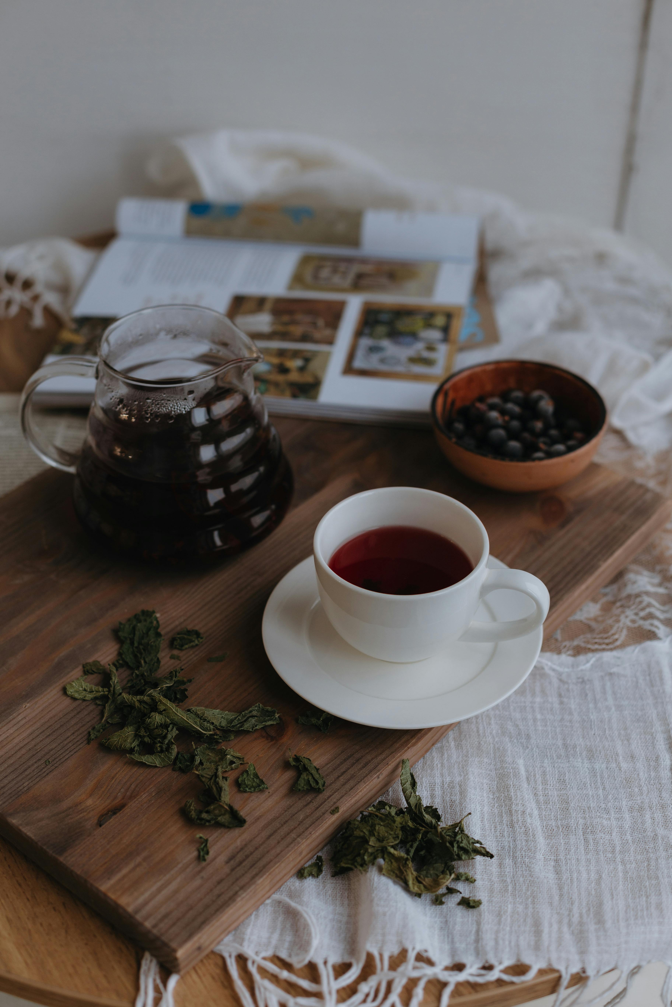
**Question:** I'd like to know the width of the white saucer near 386,679.
(A) 2.9 in
(B) 5.6 in
(C) 1.5 in
(D) 10.9 in
**Answer:** (B) 5.6 in

**Question:** I'd like to know the width of the small wooden bowl near 526,383.
(A) 7.2 in
(B) 4.6 in
**Answer:** (B) 4.6 in

**Question:** I'd like to know the width of the white teacup near 416,611.
(A) 5.0 in
(B) 3.0 in
**Answer:** (A) 5.0 in

